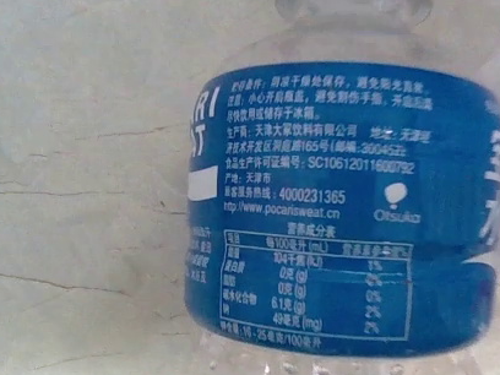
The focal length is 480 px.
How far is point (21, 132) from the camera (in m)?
0.121
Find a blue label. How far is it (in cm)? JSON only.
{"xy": [346, 179], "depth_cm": 7.2}
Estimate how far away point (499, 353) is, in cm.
14.8
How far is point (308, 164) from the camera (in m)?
0.072
